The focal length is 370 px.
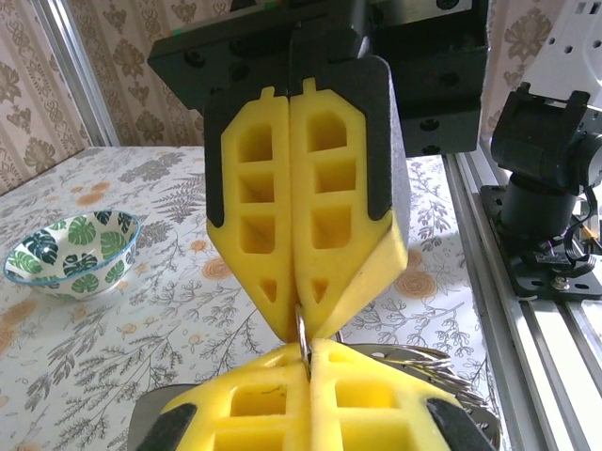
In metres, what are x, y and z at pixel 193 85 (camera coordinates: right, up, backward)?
(-0.037, 0.047, -0.121)

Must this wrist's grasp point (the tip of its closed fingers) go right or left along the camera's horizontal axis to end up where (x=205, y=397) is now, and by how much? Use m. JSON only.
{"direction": "left", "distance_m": 0.020}

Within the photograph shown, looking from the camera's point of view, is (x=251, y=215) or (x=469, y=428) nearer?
(x=469, y=428)

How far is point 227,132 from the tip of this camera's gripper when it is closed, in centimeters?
6.5

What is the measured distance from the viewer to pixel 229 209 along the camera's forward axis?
0.323 ft

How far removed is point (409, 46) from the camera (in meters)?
0.111

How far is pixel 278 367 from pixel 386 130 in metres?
0.058

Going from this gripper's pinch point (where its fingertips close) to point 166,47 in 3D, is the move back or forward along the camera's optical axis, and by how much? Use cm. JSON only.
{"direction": "forward", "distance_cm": 1.9}

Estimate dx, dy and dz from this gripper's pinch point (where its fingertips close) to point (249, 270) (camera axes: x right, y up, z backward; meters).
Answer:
(-0.016, 0.023, -0.002)

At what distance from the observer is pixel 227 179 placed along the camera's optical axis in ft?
0.326

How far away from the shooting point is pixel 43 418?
10.52 inches

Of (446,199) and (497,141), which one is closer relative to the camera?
(497,141)

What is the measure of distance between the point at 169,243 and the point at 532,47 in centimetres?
60.5

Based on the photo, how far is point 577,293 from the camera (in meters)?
0.315

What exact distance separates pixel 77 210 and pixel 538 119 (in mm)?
583

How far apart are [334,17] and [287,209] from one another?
0.172 ft

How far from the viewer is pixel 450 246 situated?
0.396 m

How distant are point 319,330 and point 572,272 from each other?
0.343 m

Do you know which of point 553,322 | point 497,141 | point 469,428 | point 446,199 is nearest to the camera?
point 469,428

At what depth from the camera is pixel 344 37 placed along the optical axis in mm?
92

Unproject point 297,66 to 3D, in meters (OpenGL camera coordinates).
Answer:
(-0.002, 0.042, -0.096)

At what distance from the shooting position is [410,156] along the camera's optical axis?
0.469 ft

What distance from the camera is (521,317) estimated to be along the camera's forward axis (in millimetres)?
309

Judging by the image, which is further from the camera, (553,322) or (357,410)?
(553,322)

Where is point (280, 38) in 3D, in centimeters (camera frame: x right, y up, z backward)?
(-0.7, 5.3, -10.3)

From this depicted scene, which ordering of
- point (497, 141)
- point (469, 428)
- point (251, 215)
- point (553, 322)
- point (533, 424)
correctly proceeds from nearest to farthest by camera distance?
point (469, 428)
point (251, 215)
point (533, 424)
point (553, 322)
point (497, 141)
